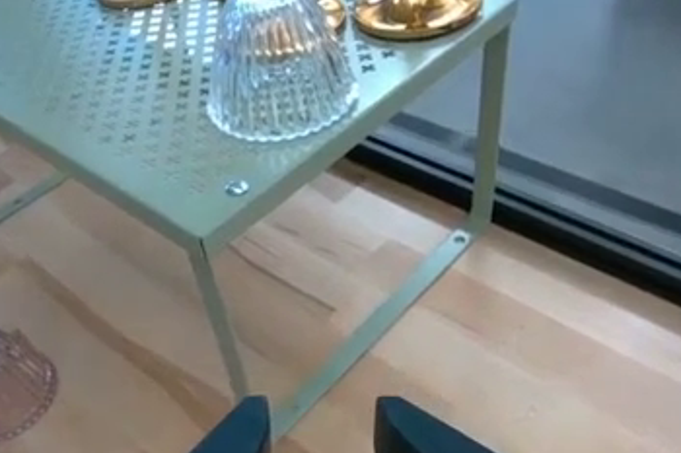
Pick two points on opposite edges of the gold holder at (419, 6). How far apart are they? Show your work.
True size ≈ 6.2 cm
Edges: (355, 8), (479, 8)
Size in pixels = 479 - 355 = 124 px
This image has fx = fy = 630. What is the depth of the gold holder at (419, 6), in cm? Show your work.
Depth = focal length × true size / size in pixels = 630 × 6.2 / 124 = 31.5 cm
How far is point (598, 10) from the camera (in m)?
2.279
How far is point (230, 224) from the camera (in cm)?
24.4
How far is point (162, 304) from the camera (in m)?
0.428
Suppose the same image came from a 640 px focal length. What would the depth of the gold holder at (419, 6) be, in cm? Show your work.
Depth = focal length × true size / size in pixels = 640 × 6.2 / 124 = 32.0 cm
